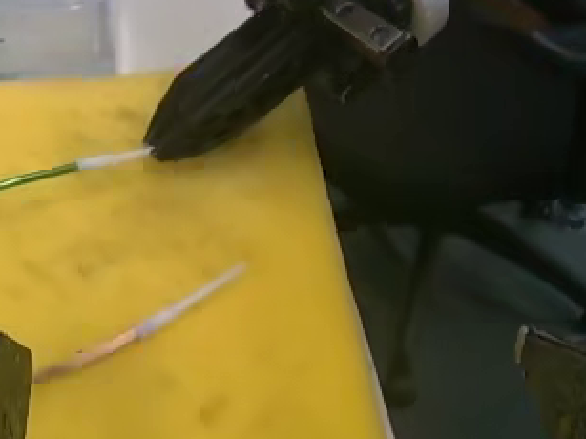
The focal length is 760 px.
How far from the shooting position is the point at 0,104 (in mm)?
362

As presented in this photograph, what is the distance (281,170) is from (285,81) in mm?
36

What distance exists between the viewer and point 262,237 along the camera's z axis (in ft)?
0.936

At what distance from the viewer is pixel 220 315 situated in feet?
0.827

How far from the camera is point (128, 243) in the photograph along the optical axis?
0.279 metres

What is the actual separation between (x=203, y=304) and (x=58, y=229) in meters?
0.070

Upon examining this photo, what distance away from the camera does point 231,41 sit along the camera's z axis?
1.040 ft

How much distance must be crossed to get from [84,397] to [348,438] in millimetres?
79

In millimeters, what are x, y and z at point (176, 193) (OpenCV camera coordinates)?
(-47, -10, 304)

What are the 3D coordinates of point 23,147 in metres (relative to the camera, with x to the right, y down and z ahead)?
(-0.120, -0.032, 0.329)

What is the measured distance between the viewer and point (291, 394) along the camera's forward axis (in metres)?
0.228

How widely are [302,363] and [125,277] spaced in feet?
0.237

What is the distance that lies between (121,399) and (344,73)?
160mm

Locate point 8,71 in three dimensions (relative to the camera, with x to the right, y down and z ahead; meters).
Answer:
(-0.153, -0.080, 0.400)

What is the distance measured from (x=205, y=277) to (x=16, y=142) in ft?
0.415

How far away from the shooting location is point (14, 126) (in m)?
0.343

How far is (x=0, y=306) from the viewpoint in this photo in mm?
249

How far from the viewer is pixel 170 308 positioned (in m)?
0.252
